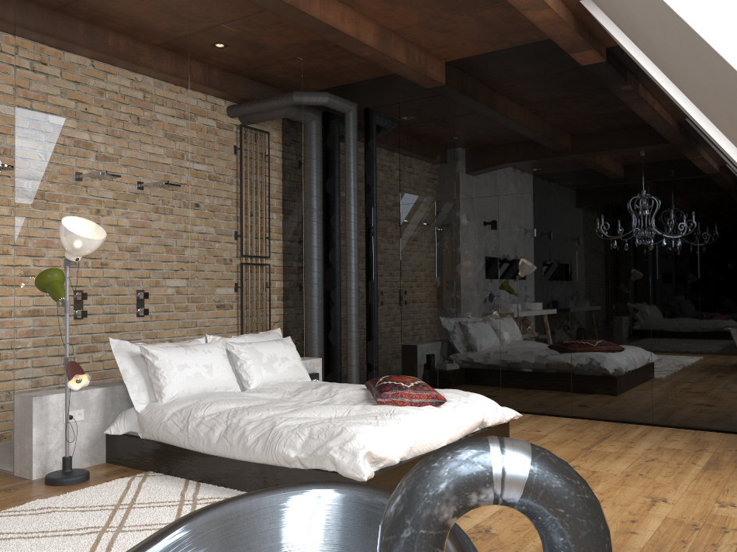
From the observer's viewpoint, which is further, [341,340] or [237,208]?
[341,340]

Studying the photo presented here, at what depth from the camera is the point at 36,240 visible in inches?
172

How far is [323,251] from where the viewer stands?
7.59 meters

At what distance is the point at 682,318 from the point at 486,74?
9.25 ft

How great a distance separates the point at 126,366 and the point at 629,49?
13.2ft

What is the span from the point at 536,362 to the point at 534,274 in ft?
2.59

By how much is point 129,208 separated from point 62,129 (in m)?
0.71

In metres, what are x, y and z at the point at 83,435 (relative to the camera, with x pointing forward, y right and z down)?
(4.39, -1.83, 1.02)

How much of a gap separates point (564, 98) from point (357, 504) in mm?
5148

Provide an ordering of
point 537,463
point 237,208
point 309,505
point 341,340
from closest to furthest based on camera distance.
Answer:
point 537,463
point 309,505
point 237,208
point 341,340

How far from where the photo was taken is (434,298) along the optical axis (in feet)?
22.3

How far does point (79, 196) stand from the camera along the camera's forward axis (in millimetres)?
4628

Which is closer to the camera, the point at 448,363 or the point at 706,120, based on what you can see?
the point at 706,120

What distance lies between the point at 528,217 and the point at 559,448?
2.26 metres

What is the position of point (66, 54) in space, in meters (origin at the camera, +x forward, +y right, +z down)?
(4.57, -2.01, -1.48)

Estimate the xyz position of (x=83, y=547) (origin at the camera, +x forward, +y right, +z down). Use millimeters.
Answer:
(2971, -1237, 1180)

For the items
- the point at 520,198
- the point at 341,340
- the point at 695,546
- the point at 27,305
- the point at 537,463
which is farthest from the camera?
the point at 341,340

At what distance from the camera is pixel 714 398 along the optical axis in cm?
540

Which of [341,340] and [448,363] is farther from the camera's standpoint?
[341,340]

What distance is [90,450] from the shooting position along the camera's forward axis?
4423 millimetres

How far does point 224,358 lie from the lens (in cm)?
492

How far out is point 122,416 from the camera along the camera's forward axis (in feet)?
14.5

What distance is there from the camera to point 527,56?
6296 mm
